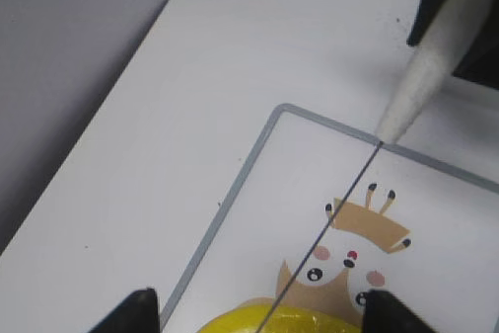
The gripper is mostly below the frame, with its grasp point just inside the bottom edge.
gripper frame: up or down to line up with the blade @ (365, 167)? It's down in the gripper's frame.
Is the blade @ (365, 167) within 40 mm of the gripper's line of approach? Nope
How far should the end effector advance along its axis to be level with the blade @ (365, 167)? Still 25.4 cm.
